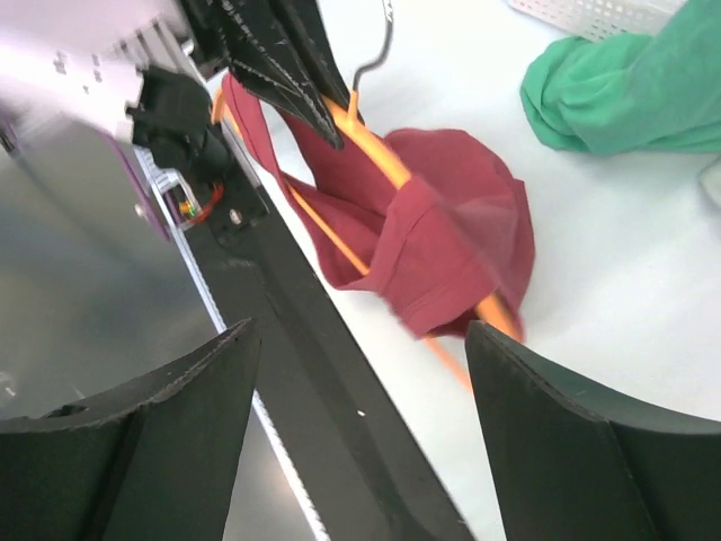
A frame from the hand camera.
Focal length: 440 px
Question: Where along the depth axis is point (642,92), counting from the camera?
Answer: 33 centimeters

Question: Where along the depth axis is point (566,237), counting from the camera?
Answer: 45 centimeters

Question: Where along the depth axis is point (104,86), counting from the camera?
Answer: 41 centimeters

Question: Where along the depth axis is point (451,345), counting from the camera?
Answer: 45 centimeters

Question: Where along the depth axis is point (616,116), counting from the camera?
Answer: 36 centimeters

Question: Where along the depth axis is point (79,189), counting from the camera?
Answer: 62 centimeters

